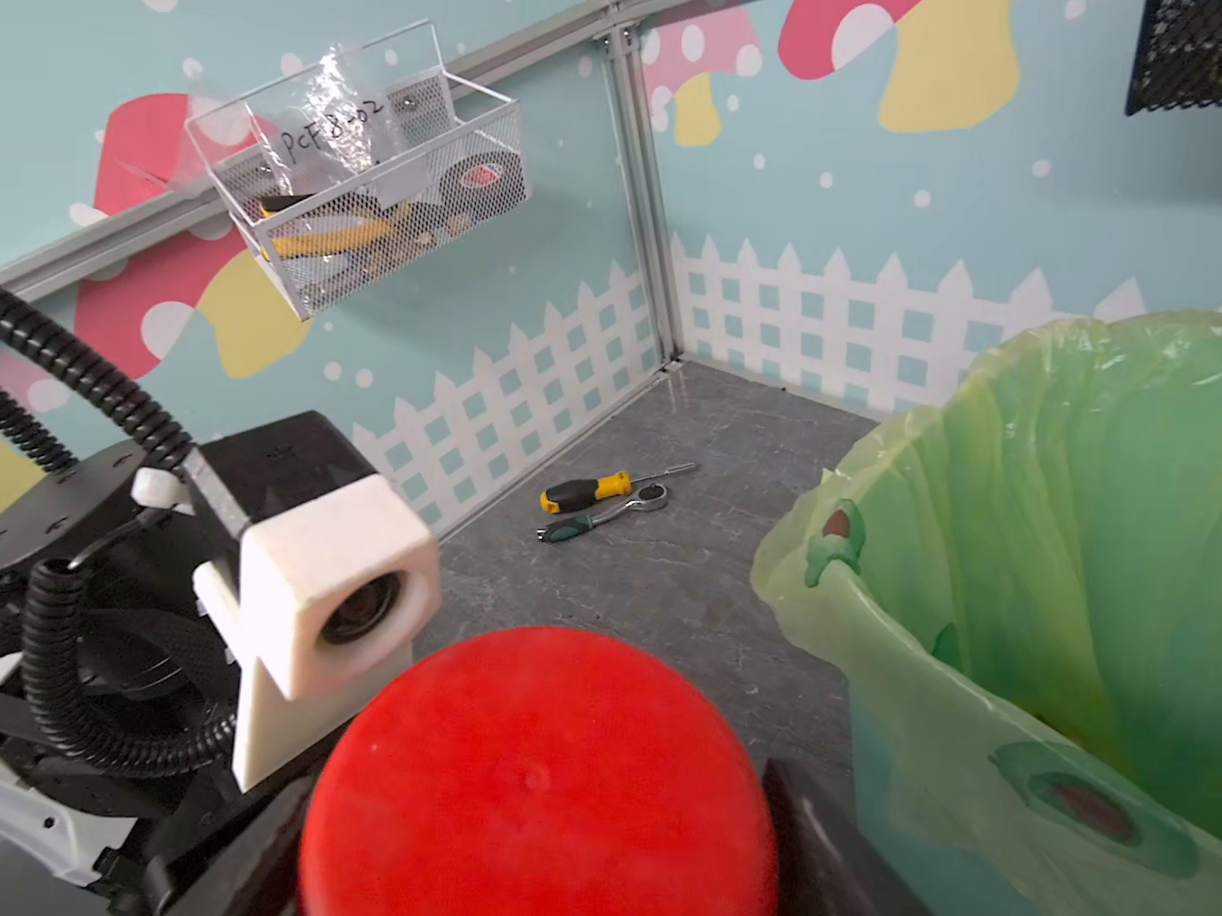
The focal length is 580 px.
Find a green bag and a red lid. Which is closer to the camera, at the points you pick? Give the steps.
Green bag: pixel (1073, 567), depth ≈ 29.6 cm
Red lid: pixel (541, 870), depth ≈ 7.4 cm
Depths: 7.4 < 29.6
Closer to the camera: red lid
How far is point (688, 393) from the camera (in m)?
0.795
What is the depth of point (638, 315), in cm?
88.5
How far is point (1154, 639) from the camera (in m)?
0.286
